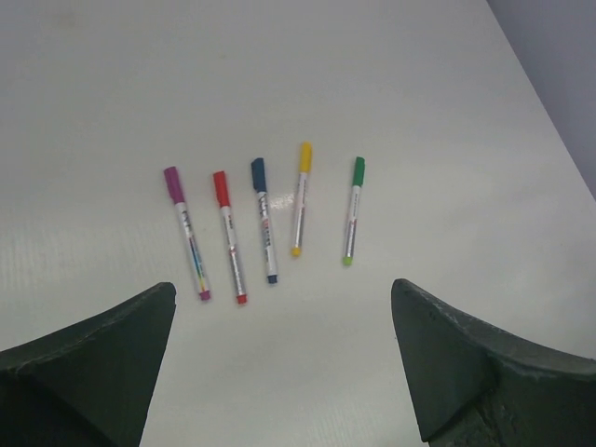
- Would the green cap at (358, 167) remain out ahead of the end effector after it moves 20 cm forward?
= yes
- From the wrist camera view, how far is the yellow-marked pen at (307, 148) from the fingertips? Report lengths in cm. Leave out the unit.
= 31.1
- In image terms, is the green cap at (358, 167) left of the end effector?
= no
